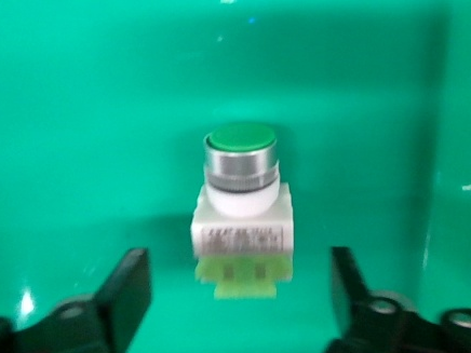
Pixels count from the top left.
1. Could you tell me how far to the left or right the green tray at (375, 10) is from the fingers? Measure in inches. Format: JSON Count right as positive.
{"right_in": 1.9}
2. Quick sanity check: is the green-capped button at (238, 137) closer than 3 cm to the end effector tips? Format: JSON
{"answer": false}
